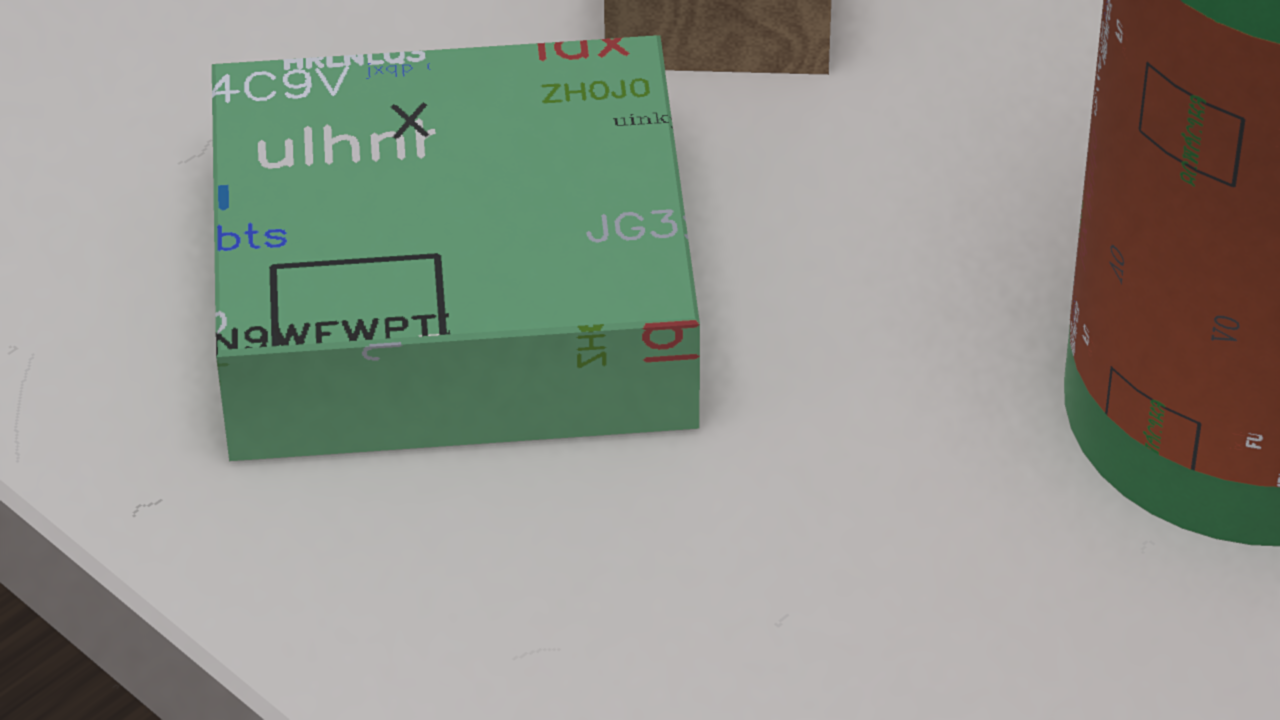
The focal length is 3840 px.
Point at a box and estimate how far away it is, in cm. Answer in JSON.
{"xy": [450, 249], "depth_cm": 65.6}
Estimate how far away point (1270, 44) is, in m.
0.567
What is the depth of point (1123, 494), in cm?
65.3
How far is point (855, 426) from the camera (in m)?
0.665
